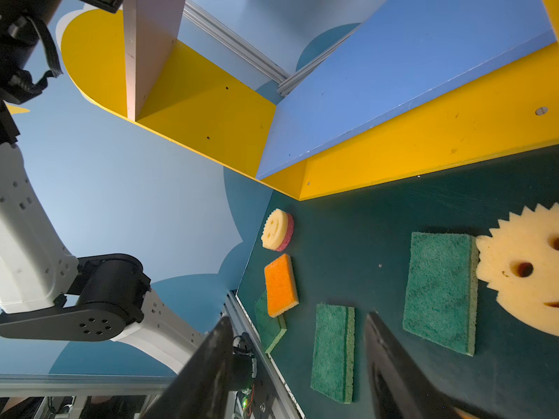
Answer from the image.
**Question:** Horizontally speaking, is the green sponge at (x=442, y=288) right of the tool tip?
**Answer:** yes

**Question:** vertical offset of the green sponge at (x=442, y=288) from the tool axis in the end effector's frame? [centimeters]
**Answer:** 12.6 down

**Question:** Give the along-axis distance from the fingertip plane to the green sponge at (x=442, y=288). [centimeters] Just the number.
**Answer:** 12.9

